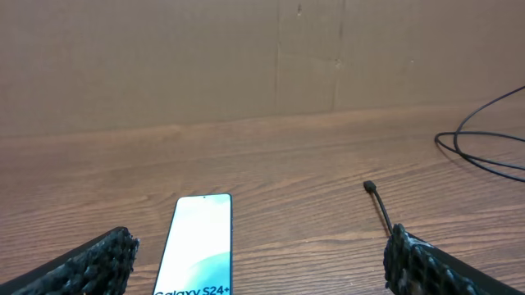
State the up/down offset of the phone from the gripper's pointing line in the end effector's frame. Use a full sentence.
In end-effector coordinates, the vertical delta from the gripper's pointing axis to the phone is 16 cm down.
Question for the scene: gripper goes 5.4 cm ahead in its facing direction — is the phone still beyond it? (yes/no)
yes
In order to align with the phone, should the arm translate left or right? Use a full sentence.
In the photo, the phone is found to the left of the gripper.
